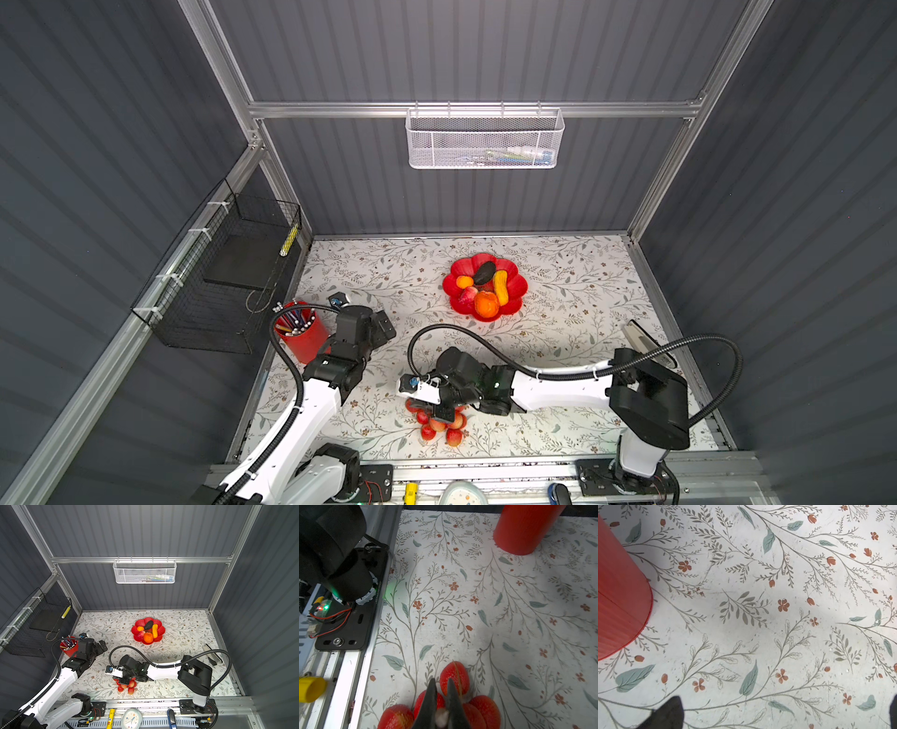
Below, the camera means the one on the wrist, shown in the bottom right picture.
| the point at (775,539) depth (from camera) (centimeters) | 29 |
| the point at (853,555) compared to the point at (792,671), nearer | point at (792,671) |
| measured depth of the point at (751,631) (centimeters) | 25 |
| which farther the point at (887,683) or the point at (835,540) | point at (835,540) |
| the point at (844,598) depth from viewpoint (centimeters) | 28 |
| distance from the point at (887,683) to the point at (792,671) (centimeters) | 13 |
